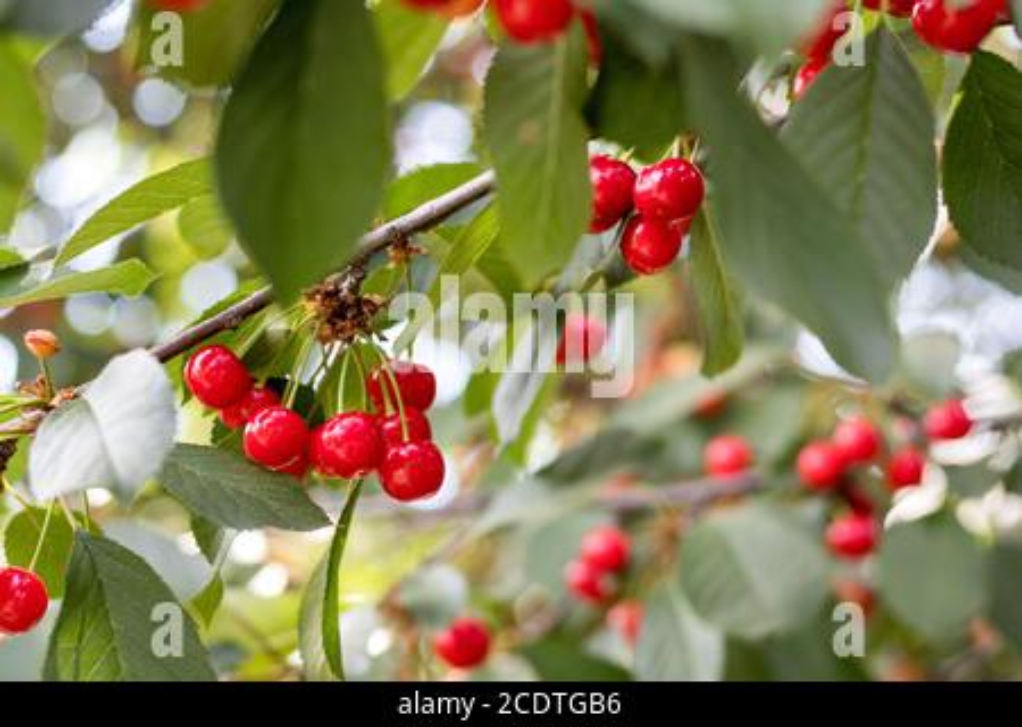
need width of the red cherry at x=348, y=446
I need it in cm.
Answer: 2.0 cm.
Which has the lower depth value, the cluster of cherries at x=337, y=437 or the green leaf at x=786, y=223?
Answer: The green leaf.
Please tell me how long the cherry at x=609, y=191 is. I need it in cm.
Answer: 2.0 cm.
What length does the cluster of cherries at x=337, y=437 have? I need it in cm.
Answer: 7.6 cm.
